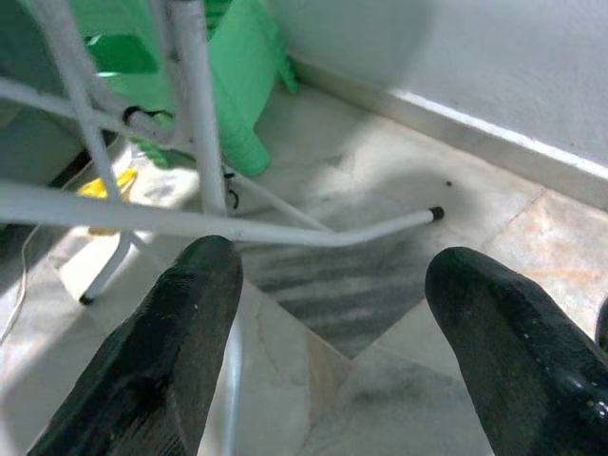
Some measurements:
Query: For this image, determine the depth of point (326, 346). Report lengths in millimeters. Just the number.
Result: 715
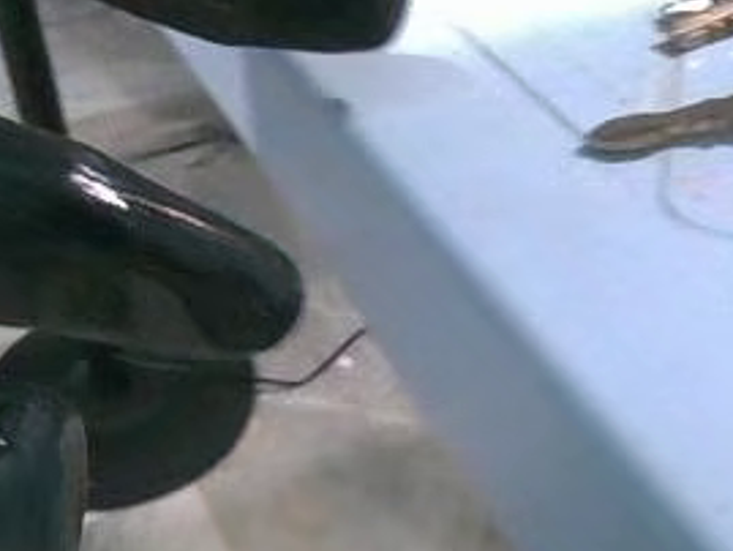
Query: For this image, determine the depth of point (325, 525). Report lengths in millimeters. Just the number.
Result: 1034
